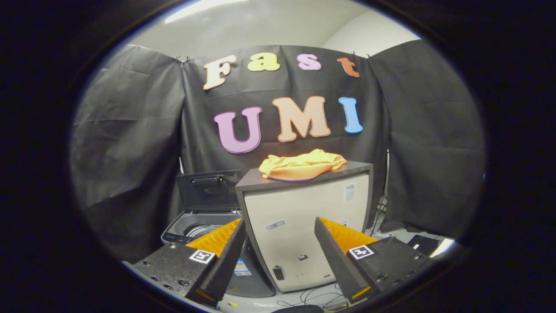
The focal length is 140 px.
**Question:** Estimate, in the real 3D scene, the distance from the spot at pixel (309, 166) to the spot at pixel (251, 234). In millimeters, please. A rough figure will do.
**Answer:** 248 mm.

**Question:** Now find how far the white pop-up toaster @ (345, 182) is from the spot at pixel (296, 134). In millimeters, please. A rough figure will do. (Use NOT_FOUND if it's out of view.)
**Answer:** NOT_FOUND

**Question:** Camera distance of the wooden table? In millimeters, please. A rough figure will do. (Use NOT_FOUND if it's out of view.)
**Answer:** NOT_FOUND

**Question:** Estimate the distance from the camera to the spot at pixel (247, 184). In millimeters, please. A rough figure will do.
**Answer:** 309 mm.

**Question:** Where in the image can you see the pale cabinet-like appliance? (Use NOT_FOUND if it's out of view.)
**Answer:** (308, 217)

